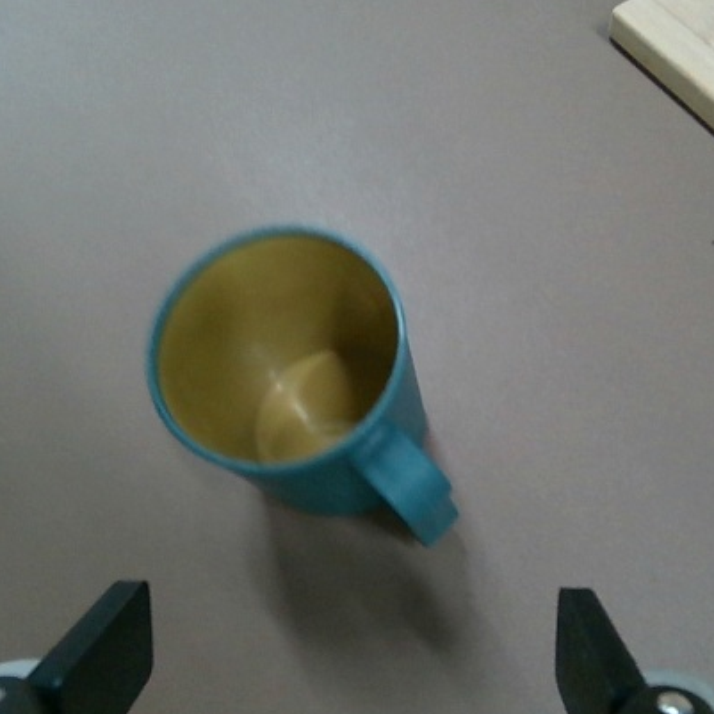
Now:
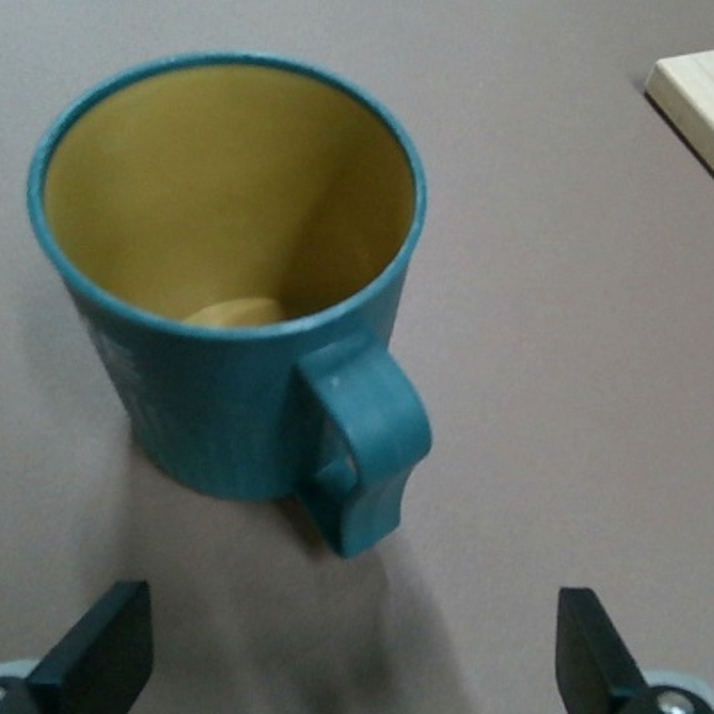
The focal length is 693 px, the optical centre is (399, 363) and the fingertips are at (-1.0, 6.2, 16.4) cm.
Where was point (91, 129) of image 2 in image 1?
[175, 322]
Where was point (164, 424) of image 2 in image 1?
[279, 496]
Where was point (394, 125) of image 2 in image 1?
[370, 257]
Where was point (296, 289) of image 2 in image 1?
[345, 340]
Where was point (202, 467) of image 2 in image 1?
[310, 506]
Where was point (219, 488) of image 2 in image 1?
[327, 512]
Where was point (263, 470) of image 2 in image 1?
[352, 500]
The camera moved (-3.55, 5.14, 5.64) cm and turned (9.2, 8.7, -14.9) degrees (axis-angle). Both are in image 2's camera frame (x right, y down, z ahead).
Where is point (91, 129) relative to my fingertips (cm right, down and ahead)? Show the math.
Match in image 1: (175, 322)
Lens distortion: small
With the camera's turn undone = (175, 322) rotated by (-9.2, -8.7, 14.9) degrees = (59, 359)
Disparity in y = 359 − 129 = 230 px
Pixels from centre = 359 − 363 = -4 px
Depth = (focal length × move down − pixels from centre × move ahead) / disparity = (693 × 5.14 − (-4) × 5.64) / 230 = (3562.02 − (-22.56)) / 230 = 3584.58 / 230 = 15.6 cm
Right of the camera = (x − centre x) × depth / focal length = (91 − 399) × 15.6 / 693 = -6.9 cm
Down from the camera = (y − centre y) × depth / focal length = (129 − 363) × 15.6 / 693 = -5.3 cm
From the fingertips = (right, down, depth) − fingertips = (-6.9, -5.3, 15.6) − (-1.0, 6.2, 16.4) = (-5.9, -11.5, -0.8) cm
Between the fingers? no
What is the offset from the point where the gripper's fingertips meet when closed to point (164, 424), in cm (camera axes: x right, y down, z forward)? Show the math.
Match in image 1: (279, 496)
Lens distortion: small
With the camera's turn undone = (279, 496) rotated by (-9.2, -8.7, 14.9) degrees = (111, 570)
Disparity in y = 570 − 424 = 146 px
Pixels from centre = 570 − 363 = 207 px
Depth = (focal length × move down − pixels from centre × move ahead) / disparity = (693 × 5.14 − 207 × 5.64) / 146 = (3562.02 − 1167.48) / 146 = 2394.54 / 146 = 16.4 cm
Right of the camera = (x − centre x) × depth / focal length = (164 − 399) × 16.4 / 693 = -5.6 cm
Down from the camera = (y − centre y) × depth / focal length = (424 − 363) × 16.4 / 693 = 1.4 cm
From the fingertips = (right, down, depth) − fingertips = (-5.6, 1.4, 16.4) − (-1.0, 6.2, 16.4) = (-4.6, -4.8, 0.0) cm
Between the fingers? no
